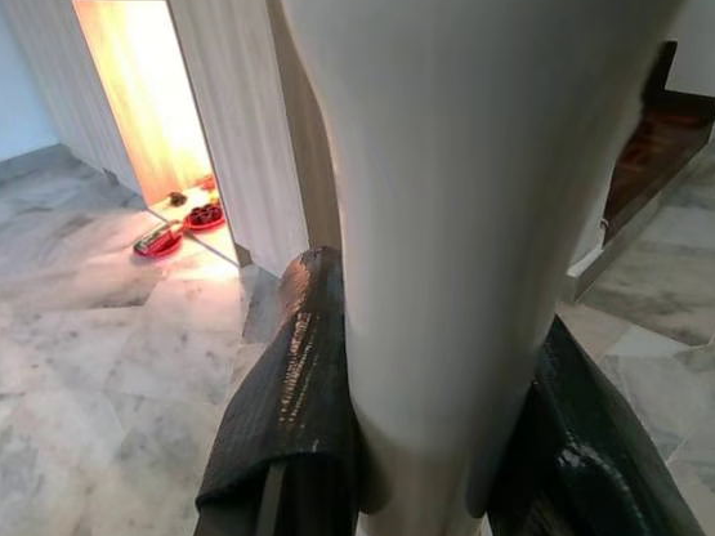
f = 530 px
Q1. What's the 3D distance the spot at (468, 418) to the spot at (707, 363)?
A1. 1263 mm

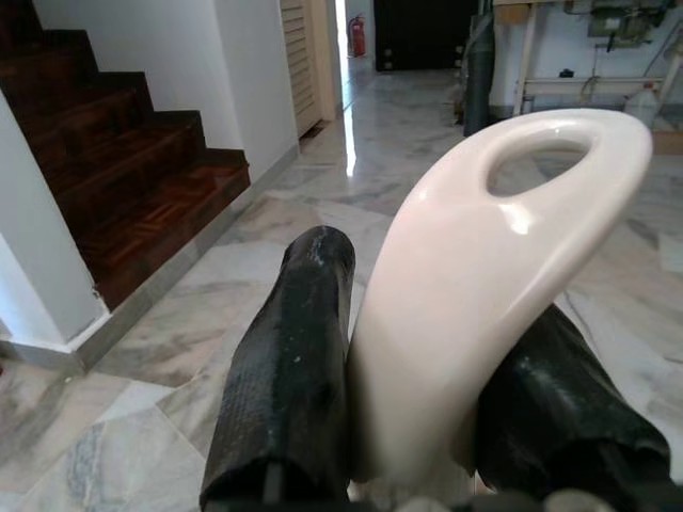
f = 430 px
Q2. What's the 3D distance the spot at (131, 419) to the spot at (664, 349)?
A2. 1277 mm

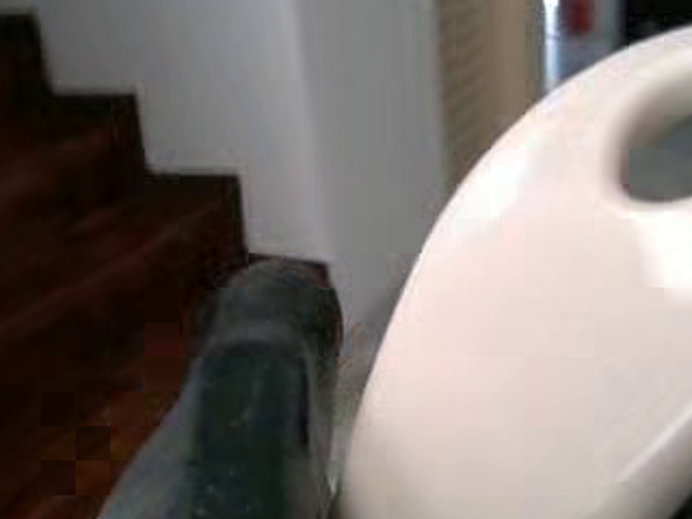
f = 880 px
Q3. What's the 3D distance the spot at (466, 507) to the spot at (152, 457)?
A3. 22 mm

